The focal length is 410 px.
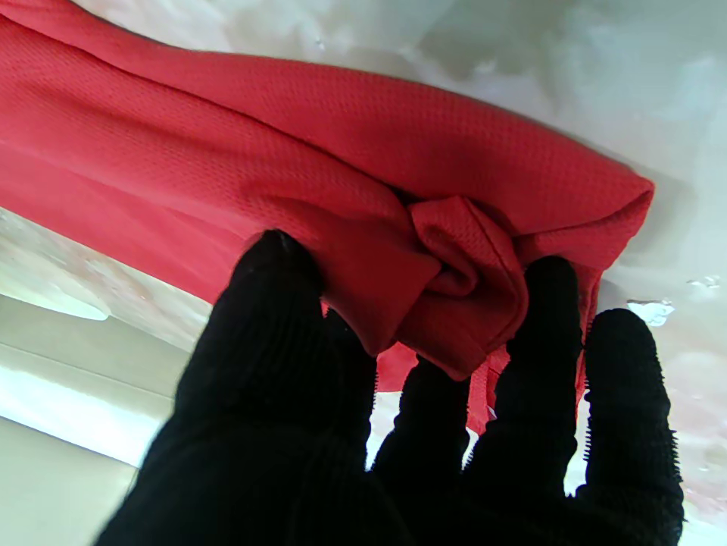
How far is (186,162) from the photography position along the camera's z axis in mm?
128

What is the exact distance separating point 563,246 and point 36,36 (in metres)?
0.17

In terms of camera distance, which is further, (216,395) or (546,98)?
(546,98)

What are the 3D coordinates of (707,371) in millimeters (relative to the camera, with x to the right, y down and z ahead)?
(120, 34, 138)

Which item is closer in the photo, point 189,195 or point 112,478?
point 189,195

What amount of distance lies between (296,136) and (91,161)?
0.08 m

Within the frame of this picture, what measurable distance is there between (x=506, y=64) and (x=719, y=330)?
0.10m

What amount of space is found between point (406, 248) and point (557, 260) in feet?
0.14

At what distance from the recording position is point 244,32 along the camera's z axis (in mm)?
111

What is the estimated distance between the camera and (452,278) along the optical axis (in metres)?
0.11

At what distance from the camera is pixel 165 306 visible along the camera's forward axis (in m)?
0.42

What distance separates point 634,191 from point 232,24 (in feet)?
0.36

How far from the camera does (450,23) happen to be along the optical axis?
0.286 feet

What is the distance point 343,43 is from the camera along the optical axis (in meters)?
0.10

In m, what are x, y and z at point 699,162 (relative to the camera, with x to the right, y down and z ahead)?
(0.073, -0.024, 0.087)

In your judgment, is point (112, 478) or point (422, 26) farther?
point (112, 478)

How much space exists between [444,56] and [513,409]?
0.294ft

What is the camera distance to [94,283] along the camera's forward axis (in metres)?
0.46

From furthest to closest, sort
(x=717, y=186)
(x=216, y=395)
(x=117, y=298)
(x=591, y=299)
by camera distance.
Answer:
(x=117, y=298) > (x=591, y=299) > (x=717, y=186) > (x=216, y=395)

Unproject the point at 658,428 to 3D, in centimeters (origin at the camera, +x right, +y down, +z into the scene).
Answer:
(7.3, 3.8, 9.8)

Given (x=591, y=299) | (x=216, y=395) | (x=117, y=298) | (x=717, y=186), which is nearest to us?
(x=216, y=395)

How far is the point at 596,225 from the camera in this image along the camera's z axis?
9.9 cm

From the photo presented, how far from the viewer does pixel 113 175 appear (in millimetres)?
147
